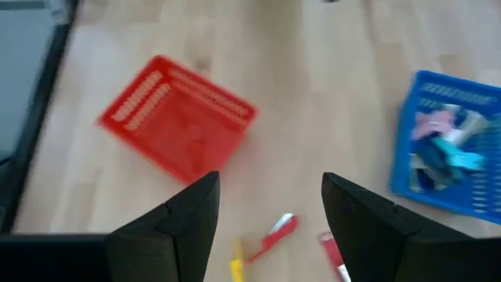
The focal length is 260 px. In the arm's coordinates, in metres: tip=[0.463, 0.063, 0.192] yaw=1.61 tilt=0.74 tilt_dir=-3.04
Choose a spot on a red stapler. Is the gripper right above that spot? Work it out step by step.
Red stapler: at (274, 234)
Going straight down, the gripper lands at: (268, 221)
Gap right in the image ≈ 0.006 m
Gap up in the image ≈ -0.015 m
Image right, in the arm's axes = (cos(yaw), sin(yaw)) = (cos(1.61), sin(1.61)) = (-0.039, 0.999)
Image up, in the arm's axes = (-sin(yaw), cos(yaw)) = (-0.999, -0.039)
Move = gap right × image right + gap up × image up = 0.006 × (-0.039, 0.999) + (-0.015) × (-0.999, -0.039) = (0.015, 0.007) m
Goal = tip + move = (0.463, 0.063) + (0.015, 0.007) = (0.478, 0.070) m
Distance to move = √(0.015² + 0.007²) = 0.017 m
Lined up (within 0.02 m)? 0.017 < 0.02, so yes
